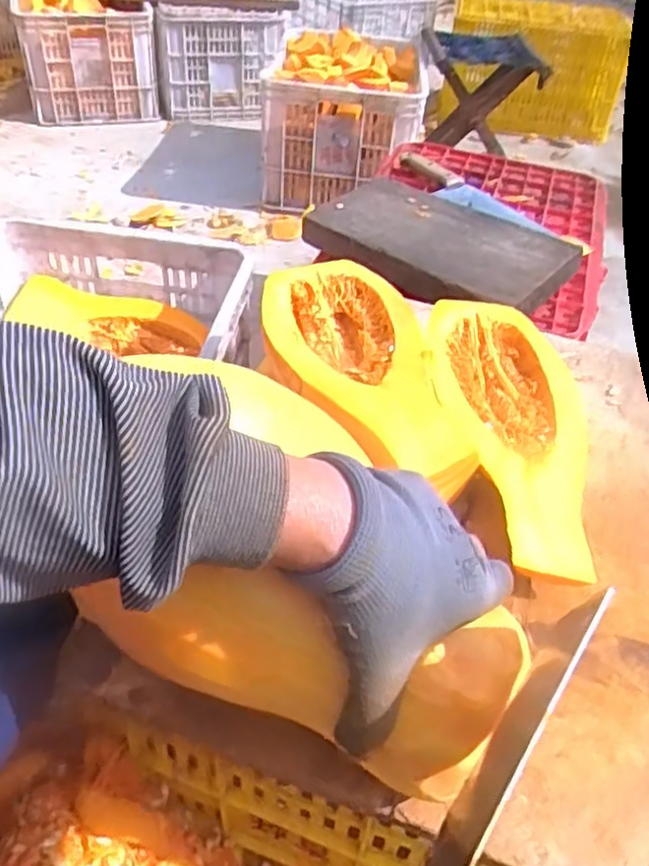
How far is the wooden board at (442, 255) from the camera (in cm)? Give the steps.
Edges: (309, 213), (552, 297)
Actual size ~ 32.5 cm
Apparent size = sqrt((552 - 309)**2 + (297 - 213)**2) = 257 px
Focal length ~ 680 px
Depth = focal length * actual size / apparent size = 680 * 32.5 / 257 = 86.0 cm
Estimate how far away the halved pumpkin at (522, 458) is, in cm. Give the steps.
Edges: (467, 301), (592, 583)
Actual size ~ 25.0 cm
Apparent size = sqrt((592 - 467)**2 + (583 - 301)**2) = 308 px
Depth = focal length * actual size / apparent size = 680 * 25.0 / 308 = 55.2 cm
